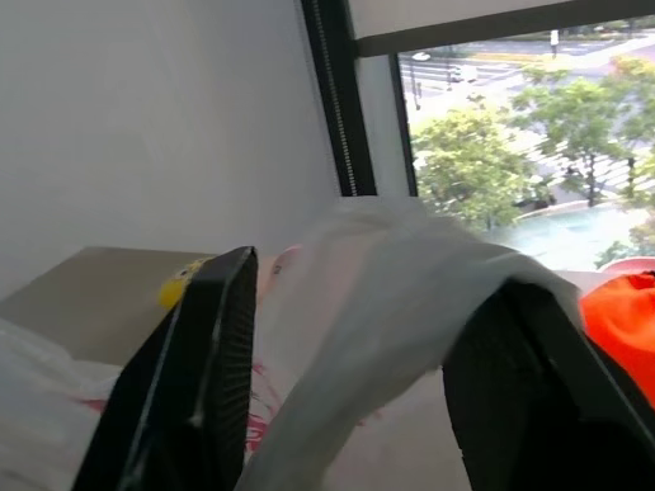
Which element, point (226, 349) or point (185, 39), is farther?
point (185, 39)

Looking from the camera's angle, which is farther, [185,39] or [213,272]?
[185,39]

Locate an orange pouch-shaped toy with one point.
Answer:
[645, 336]

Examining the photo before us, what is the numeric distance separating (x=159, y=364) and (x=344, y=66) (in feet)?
2.832

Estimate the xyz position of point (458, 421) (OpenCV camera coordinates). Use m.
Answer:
(0.020, 0.027, 0.078)

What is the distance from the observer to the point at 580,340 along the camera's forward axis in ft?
0.223

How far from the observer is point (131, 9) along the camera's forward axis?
77.0 centimetres

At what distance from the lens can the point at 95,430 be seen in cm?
6.2

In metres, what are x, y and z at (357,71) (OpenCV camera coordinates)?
(0.052, -0.307, 0.876)

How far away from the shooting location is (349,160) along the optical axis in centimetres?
92.8

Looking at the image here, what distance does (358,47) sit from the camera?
86.7cm

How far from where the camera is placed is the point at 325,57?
2.818 ft

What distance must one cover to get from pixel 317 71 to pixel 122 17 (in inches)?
13.20

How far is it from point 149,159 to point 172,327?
817 millimetres

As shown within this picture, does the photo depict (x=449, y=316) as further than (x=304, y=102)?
No

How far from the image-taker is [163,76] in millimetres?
803

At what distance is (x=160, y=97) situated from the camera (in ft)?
2.651

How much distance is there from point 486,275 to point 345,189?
2.918ft
